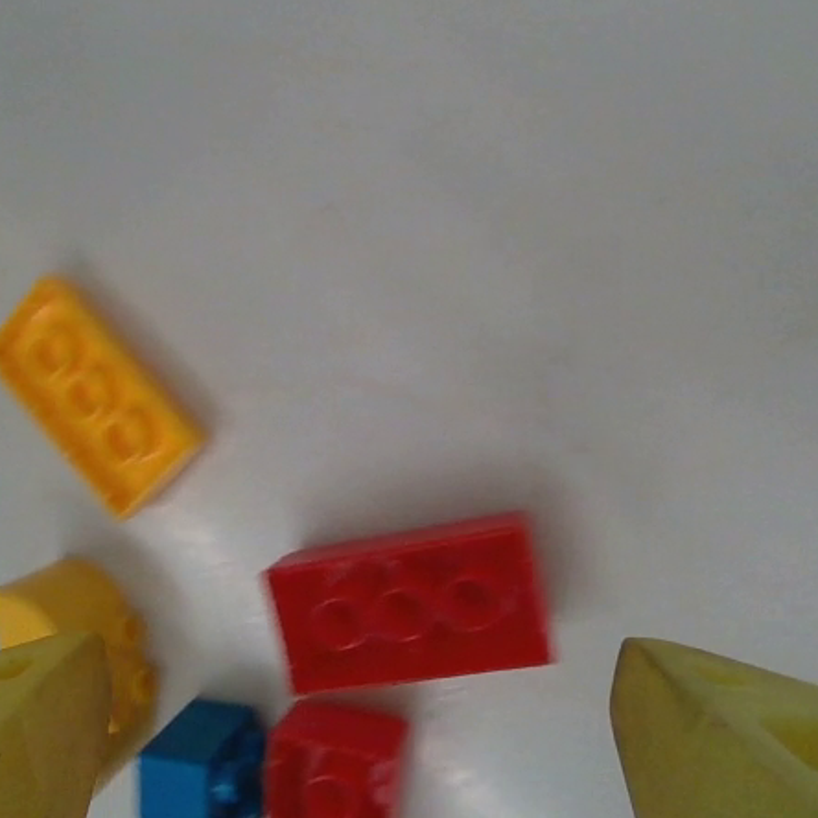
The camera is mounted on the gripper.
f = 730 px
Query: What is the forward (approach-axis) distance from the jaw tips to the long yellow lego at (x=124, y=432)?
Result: Roughly 0.104 m.
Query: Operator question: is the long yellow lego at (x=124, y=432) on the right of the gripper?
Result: no
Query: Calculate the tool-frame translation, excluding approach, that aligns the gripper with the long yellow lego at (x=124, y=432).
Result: Left: 0.064 m, then down: 0.021 m.
